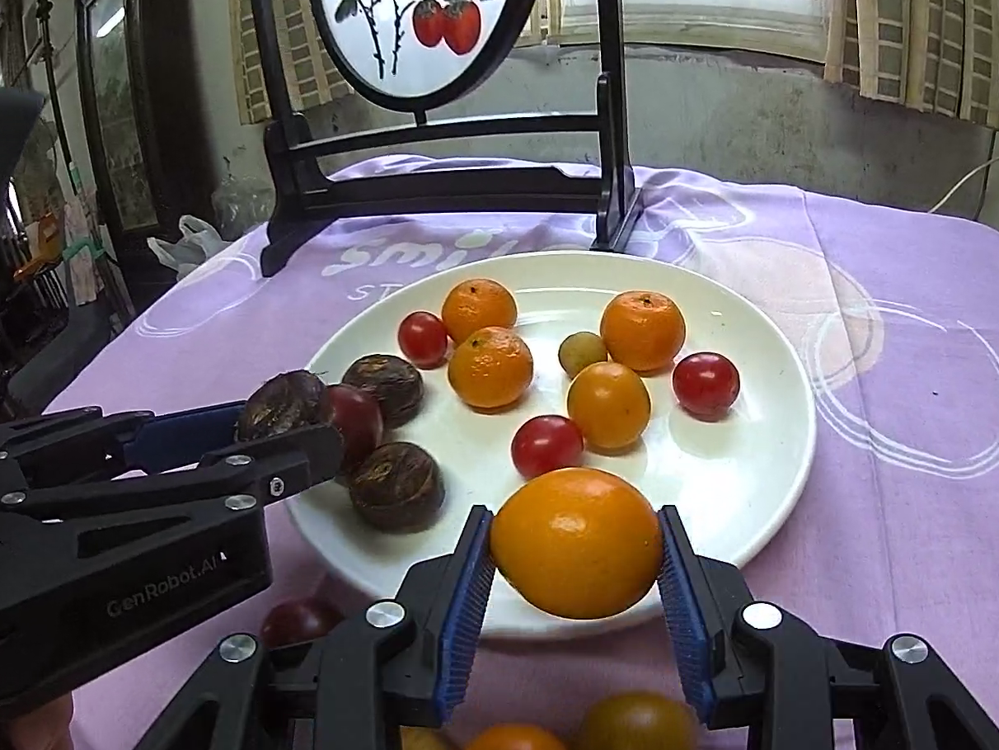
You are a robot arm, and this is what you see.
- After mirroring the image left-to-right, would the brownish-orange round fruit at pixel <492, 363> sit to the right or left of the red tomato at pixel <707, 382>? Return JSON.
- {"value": "right"}
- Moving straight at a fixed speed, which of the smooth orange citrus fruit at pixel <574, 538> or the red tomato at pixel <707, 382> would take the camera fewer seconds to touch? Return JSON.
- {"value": "the smooth orange citrus fruit"}
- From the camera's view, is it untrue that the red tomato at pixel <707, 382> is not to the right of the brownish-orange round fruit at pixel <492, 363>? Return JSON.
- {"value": "yes"}
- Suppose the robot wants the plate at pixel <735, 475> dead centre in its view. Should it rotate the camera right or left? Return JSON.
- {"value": "right"}
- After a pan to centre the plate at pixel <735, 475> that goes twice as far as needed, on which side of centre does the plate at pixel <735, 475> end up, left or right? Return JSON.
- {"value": "left"}
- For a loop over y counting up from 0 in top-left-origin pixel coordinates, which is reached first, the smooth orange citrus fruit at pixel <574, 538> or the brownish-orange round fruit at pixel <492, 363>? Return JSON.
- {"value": "the brownish-orange round fruit"}
